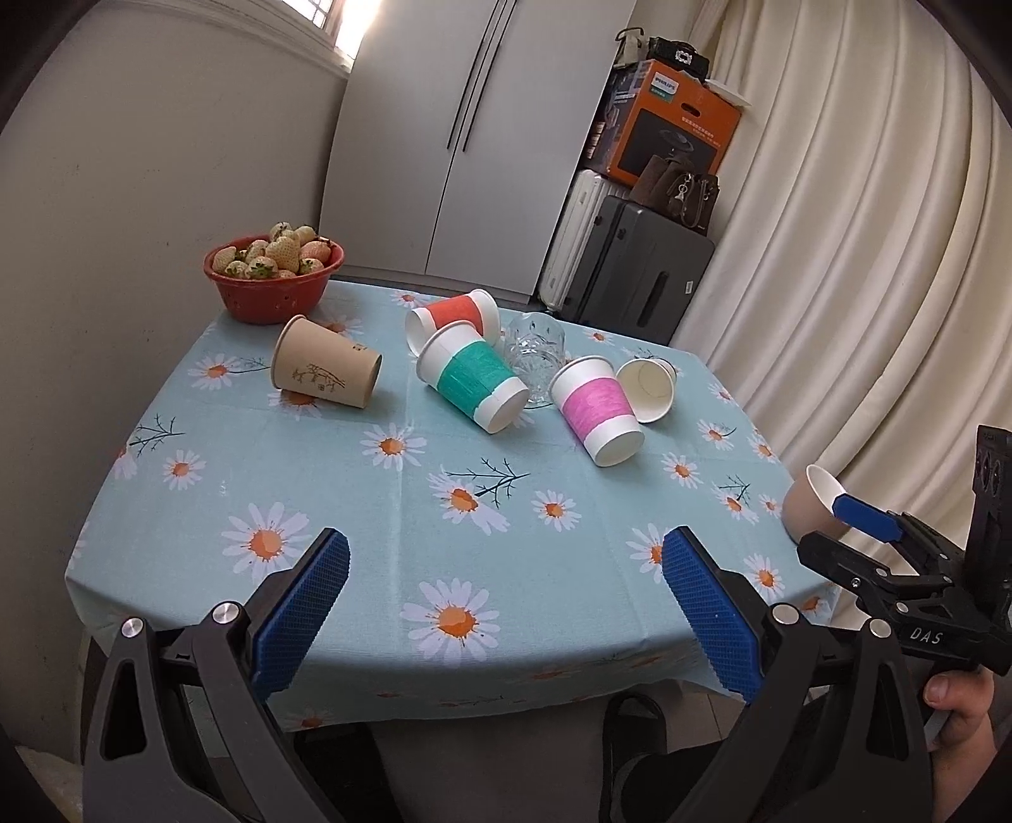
**Question:** To slide the pink-sleeved cup located at <595, 407> away from the brown paper cup located at <314, 361>, which way do I push it, right or left, from the camera's view?
(a) right
(b) left
**Answer:** a

**Question:** After swapping the pink-sleeved cup located at <595, 407> with the brown paper cup located at <314, 361>, is the brown paper cup located at <314, 361> on the left or right side of the pink-sleeved cup located at <595, 407>, as seen by the camera?
(a) right
(b) left
**Answer:** a

